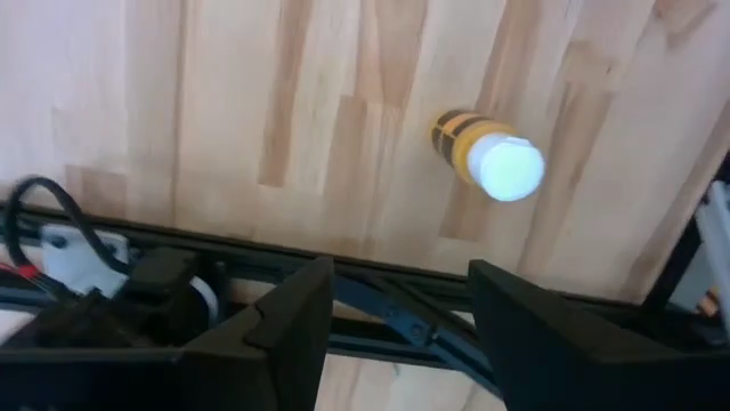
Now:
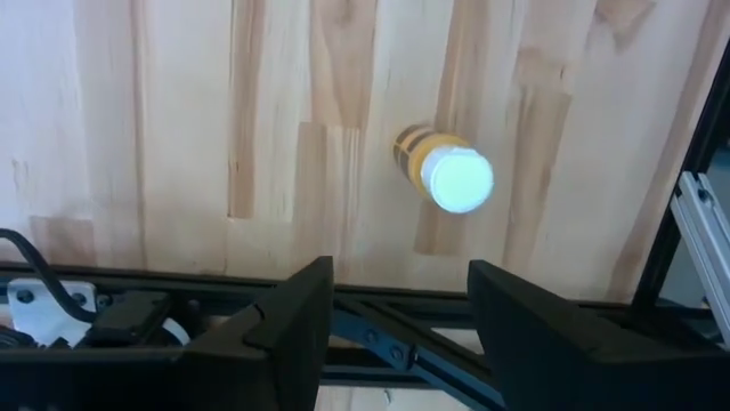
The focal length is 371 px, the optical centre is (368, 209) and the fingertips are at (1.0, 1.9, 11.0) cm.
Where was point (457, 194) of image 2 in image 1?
[507, 182]
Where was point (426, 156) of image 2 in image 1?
[475, 142]
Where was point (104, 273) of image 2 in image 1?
[135, 227]
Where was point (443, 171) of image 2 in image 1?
[495, 158]
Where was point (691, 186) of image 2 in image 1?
[721, 196]
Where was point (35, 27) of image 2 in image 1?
out of view
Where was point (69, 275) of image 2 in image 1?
[102, 226]
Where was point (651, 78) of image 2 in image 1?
[699, 82]
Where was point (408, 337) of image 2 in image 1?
[429, 317]
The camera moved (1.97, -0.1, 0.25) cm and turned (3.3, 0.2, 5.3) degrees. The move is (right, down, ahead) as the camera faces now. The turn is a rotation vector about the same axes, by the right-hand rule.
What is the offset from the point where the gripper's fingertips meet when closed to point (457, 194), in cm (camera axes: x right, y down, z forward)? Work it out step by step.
Match in image 1: (507, 182)
Lens distortion: small
Without the rotation = (507, 182) rotated by (-3.3, -0.2, -5.3) degrees = (503, 191)
Parallax in x = 503 - 457 = 46 px
Pixels from centre = 503 - 368 = 135 px
Depth = (focal length * move right - pixels from centre * move ahead) / parallax = (371 * 1.97 - 135 * 0.25) / 46 = (730.87 - 33.75) / 46 = 697.12 / 46 = 15.2 cm
Right of the camera = (x - centre x) * depth / focal length = (457 - 368) * 15.2 / 371 = 3.6 cm
Down from the camera = (y - centre y) * depth / focal length = (194 - 209) * 15.2 / 371 = -0.6 cm
From the fingertips = (right, down, depth) - fingertips = (3.6, -0.6, 15.2) - (1.0, 1.9, 11.0) = (2.6, -2.5, 4.2) cm
Between the fingers? no
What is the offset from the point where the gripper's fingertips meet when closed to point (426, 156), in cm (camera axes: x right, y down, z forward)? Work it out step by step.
Match in image 1: (475, 142)
Lens distortion: small
Without the rotation = (475, 142) rotated by (-3.3, -0.2, -5.3) degrees = (467, 154)
Parallax in x = 467 - 426 = 41 px
Pixels from centre = 467 - 368 = 99 px
Depth = (focal length * move right - pixels from centre * move ahead) / parallax = (371 * 1.97 - 99 * 0.25) / 41 = (730.87 - 24.75) / 41 = 706.12 / 41 = 17.2 cm
Right of the camera = (x - centre x) * depth / focal length = (426 - 368) * 17.2 / 371 = 2.7 cm
Down from the camera = (y - centre y) * depth / focal length = (156 - 209) * 17.2 / 371 = -2.5 cm
From the fingertips = (right, down, depth) - fingertips = (2.7, -2.5, 17.2) - (1.0, 1.9, 11.0) = (1.7, -4.4, 6.2) cm
Between the fingers? no
